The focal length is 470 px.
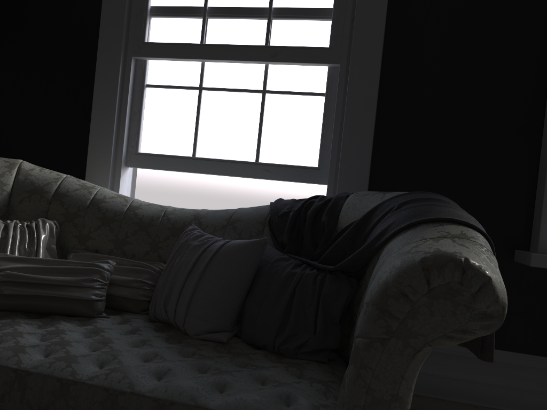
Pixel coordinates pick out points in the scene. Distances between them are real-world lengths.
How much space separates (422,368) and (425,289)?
1.82m

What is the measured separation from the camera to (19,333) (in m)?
1.75

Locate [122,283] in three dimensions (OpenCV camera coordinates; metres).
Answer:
(-0.71, 0.32, 2.22)

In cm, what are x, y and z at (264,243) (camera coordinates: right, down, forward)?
(-4, 12, 199)

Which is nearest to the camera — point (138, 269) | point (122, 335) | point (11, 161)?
point (122, 335)

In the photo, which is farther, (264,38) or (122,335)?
(264,38)

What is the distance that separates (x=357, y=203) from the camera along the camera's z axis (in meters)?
2.08

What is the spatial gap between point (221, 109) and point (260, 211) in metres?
0.97

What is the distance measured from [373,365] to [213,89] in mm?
2283

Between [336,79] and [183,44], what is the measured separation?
1.01 m

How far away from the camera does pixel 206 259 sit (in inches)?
79.1

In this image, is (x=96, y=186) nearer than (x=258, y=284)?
No

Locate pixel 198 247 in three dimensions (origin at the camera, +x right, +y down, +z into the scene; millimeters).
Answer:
(-331, 148, 2088)

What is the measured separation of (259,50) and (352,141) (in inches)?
32.3

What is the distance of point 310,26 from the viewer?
289 centimetres

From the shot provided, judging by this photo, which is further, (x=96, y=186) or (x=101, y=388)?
(x=96, y=186)

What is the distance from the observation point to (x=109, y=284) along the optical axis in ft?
7.34

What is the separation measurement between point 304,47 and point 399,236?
1.70 meters

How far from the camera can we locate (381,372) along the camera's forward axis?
48.6 inches

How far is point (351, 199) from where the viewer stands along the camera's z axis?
2.14m

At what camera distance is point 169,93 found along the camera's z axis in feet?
10.3

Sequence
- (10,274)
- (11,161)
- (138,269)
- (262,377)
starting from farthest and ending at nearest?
(11,161)
(138,269)
(10,274)
(262,377)

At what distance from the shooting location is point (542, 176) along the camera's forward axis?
2.60 m
